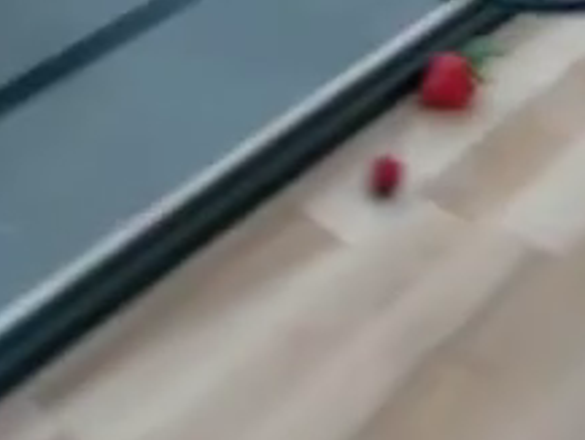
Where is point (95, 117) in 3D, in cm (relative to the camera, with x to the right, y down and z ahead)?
(-38.4, -19.5, 178.9)

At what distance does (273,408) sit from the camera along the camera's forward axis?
0.405 metres

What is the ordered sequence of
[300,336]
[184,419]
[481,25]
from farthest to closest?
[481,25] → [300,336] → [184,419]

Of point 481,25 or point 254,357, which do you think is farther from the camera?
point 481,25

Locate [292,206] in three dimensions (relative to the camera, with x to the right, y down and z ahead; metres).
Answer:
(0.001, -0.006, 0.487)

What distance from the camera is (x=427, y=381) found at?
412 mm

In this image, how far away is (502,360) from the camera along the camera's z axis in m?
0.419

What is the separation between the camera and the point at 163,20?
6.518 feet

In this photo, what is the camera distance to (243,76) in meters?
1.853

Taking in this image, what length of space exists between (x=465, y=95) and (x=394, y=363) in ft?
0.609

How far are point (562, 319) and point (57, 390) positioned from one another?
0.822 ft

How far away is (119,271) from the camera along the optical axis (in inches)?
17.57

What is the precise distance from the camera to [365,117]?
0.523 metres

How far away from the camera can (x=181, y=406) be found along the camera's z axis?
0.407 metres

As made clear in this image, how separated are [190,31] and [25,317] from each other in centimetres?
160.2

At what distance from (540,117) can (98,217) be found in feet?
3.896

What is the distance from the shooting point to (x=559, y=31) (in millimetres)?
584

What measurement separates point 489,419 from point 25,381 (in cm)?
22.1

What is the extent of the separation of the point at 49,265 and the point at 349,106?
3.669ft

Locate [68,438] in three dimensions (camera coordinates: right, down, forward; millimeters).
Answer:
(-102, 101, 398)

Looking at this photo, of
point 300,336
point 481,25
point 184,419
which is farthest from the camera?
point 481,25
